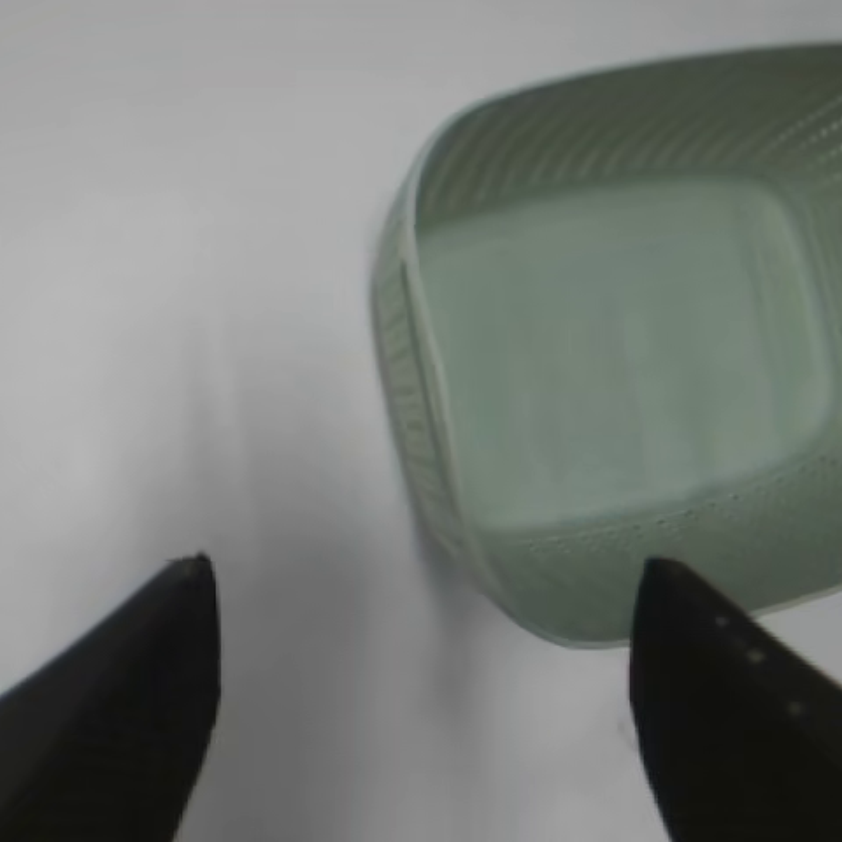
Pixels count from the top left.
the basket at pixel (x=670, y=297) distance (gripper tips): 22.7 centimeters
